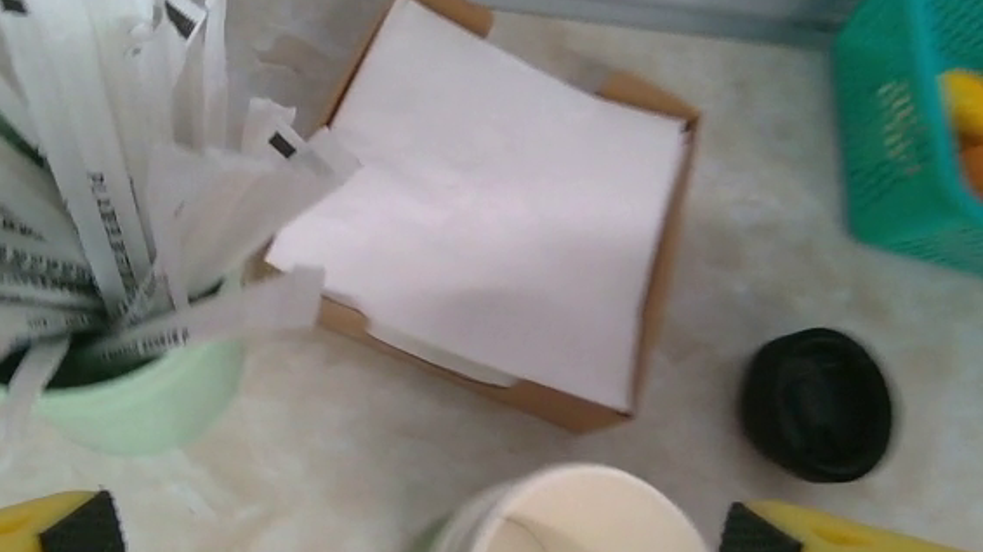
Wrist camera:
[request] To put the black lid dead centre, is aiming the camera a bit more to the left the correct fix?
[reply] no
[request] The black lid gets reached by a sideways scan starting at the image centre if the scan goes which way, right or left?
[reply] right
